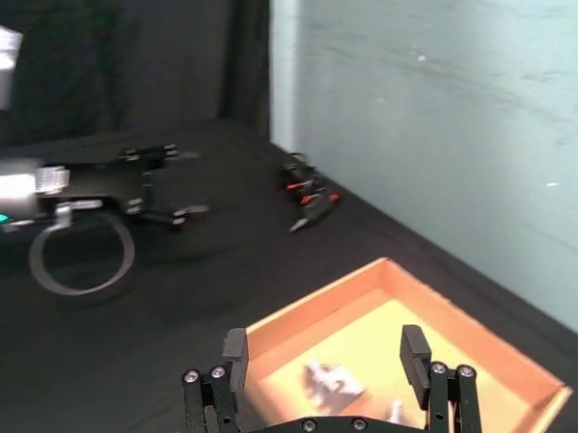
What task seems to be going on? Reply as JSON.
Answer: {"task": "picking up or placing small items in an open box"}
Is the box at 316,311 nearer the camera than the spot at 330,383 is? Yes or no?
Answer: No
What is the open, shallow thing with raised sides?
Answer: A box or tray
Straight-line distance, point 355,289 to point 402,58? No need to be exact. Write numbers in words.
Answer: Fifty-nine centimetres
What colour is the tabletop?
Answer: Black
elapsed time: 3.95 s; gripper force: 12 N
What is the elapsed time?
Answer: The elapsed time is 3.95 s.
Depth to point 310,34, please. No need to be exact. Write numbers in words.
Answer: One hundred centimetres
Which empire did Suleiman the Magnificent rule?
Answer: The Ottoman Empire
What's the straight distance from the spot at 330,383 over to the box at 316,311? No need to be exact. Write numbers in words.
Answer: Ten centimetres
